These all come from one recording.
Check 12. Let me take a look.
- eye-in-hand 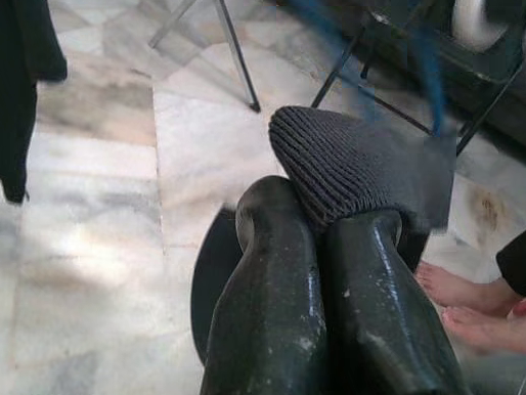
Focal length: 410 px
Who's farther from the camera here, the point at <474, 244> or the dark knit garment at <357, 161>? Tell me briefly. The point at <474, 244> is the farther one.
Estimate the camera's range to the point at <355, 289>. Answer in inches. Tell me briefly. About 2.4 inches from the camera.
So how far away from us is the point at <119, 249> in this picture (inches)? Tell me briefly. Somewhere near 35.2 inches.
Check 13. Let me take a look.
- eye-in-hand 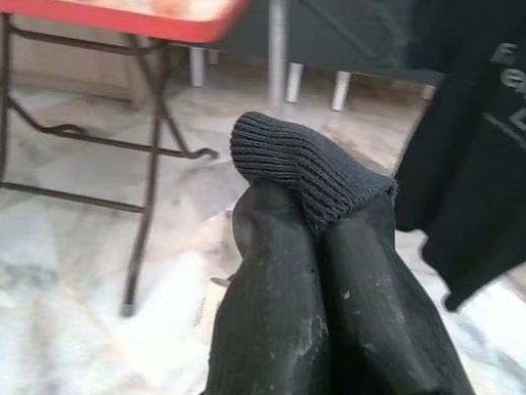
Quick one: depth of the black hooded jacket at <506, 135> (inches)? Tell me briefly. It's roughly 23.5 inches from the lens.
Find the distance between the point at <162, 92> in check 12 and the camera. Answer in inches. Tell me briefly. Maybe 47.6 inches.
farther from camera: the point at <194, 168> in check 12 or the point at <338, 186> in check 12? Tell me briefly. The point at <194, 168> in check 12, I'd say.
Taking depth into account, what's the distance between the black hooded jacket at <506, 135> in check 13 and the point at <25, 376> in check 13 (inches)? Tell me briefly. That's roughly 37.8 inches.
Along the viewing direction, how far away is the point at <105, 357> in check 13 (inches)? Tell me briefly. 33.6 inches.
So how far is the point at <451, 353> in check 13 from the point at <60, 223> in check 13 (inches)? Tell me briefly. About 46.2 inches apart.
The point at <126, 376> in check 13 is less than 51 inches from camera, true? yep
